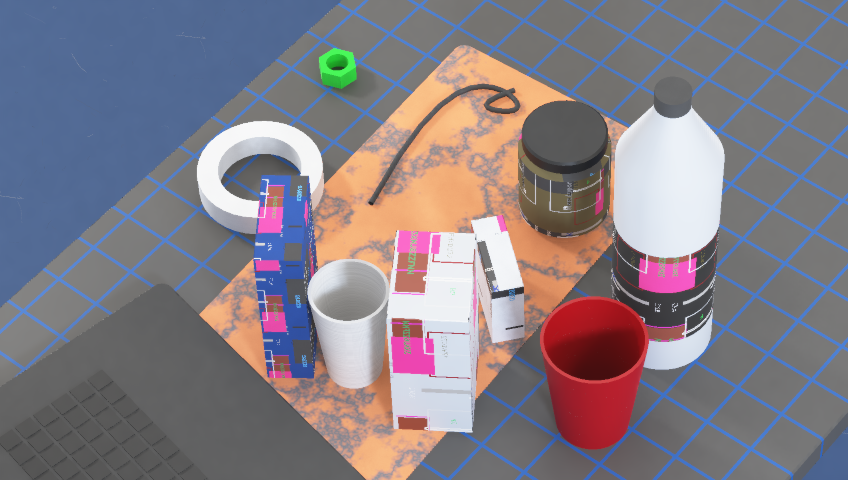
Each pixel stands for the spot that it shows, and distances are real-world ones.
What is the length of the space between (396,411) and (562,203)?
0.25 m

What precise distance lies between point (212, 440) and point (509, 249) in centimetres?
30.1

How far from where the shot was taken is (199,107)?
148.60 inches

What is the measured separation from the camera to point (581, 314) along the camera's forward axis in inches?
95.29

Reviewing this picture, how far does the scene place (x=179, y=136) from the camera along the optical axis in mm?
3744

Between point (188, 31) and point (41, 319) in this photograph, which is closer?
point (41, 319)

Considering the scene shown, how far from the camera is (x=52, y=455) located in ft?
8.04

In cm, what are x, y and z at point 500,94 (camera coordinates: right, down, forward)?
(7.1, -13.5, 269.6)

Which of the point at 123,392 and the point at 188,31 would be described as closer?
the point at 123,392

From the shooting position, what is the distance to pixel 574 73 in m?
2.72

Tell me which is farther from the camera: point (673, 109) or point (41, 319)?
point (41, 319)

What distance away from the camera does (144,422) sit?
2468mm

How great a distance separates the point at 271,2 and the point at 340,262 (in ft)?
4.86

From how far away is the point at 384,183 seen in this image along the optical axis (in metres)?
2.63

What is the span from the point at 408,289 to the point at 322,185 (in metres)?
0.29

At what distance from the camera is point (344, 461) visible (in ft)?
8.00

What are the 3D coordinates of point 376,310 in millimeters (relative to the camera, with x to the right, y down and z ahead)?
(-39, 59, 2417)

